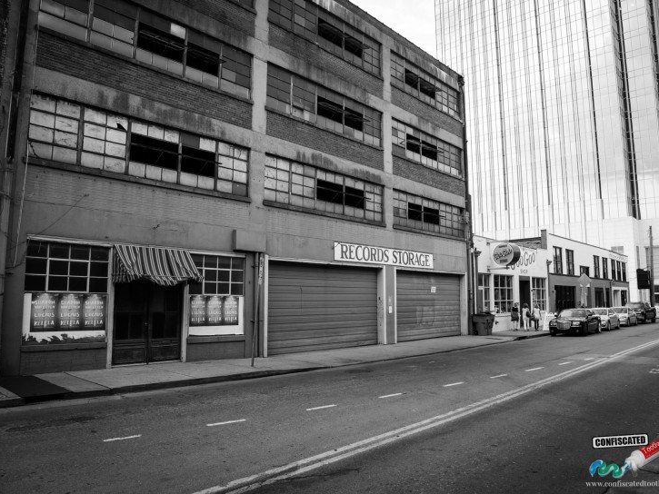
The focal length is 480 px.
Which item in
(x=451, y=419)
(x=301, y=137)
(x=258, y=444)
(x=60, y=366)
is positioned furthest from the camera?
(x=301, y=137)

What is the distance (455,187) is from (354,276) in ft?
35.1

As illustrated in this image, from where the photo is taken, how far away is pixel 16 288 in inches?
458

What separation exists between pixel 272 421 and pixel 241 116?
473 inches

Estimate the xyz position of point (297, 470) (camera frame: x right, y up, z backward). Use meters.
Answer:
(-0.34, -2.44, -5.25)

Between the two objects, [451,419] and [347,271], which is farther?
[347,271]

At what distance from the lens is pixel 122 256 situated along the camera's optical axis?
13.1 m

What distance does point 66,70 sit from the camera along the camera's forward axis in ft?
42.5

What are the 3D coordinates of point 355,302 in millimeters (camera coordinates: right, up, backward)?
(1133, -2389, -20528)

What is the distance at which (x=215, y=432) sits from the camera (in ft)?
22.5

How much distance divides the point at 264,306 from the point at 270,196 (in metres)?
4.00

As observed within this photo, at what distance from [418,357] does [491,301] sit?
14921mm

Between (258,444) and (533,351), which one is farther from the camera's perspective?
(533,351)

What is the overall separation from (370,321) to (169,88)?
12.3 m

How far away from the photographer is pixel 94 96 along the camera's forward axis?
43.8 ft

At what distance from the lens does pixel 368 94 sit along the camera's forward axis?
2214 centimetres

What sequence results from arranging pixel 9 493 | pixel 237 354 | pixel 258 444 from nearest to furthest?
pixel 9 493 → pixel 258 444 → pixel 237 354

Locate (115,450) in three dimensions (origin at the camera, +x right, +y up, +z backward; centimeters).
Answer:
(-264, -252, -600)

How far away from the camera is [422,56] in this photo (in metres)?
26.2

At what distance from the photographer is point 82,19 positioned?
13.5 metres

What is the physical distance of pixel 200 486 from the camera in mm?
4808

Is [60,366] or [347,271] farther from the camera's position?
[347,271]

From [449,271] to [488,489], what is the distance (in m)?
22.0
